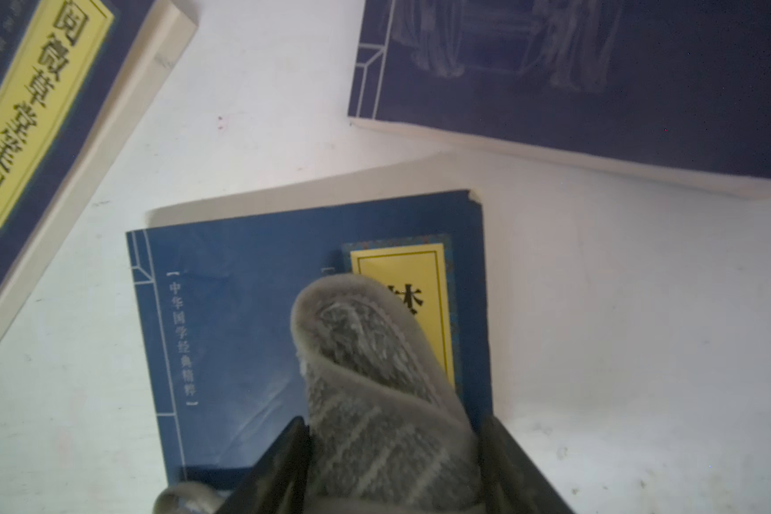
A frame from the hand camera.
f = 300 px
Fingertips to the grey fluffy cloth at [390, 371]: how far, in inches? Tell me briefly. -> From the fingertips, the distance to the grey fluffy cloth at [390, 371] comes to 0.8 in.
